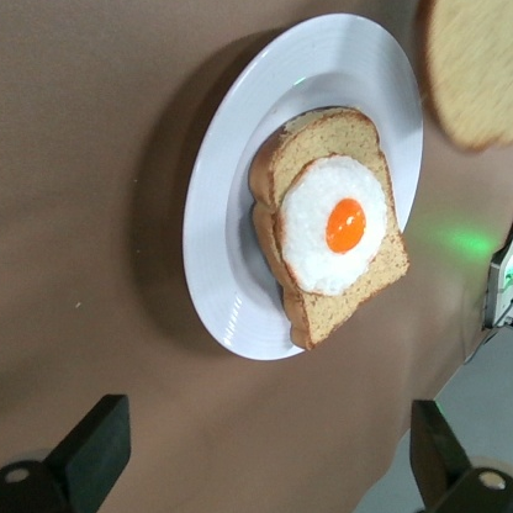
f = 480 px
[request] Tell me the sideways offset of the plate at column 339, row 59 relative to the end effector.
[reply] Close to 1.3 in right.
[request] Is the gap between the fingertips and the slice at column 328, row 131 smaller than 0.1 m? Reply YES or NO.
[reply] NO
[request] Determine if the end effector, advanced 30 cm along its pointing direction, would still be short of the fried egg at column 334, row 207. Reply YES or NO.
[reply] NO
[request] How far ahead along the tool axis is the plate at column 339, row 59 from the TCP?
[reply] Something like 4.7 in.
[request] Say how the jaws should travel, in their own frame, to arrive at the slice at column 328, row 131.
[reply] The fingertips will meet the slice at column 328, row 131 after a gripper-frame move of 1.1 in right, 4.7 in up and 5.6 in forward.
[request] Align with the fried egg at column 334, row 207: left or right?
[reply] I'd say right.
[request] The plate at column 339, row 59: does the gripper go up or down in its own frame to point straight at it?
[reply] For pointing at the plate at column 339, row 59, the required vertical shift in the tool frame is up.
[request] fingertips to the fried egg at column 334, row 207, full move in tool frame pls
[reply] Shift 1.2 in right, 2.9 in up and 5.5 in forward.
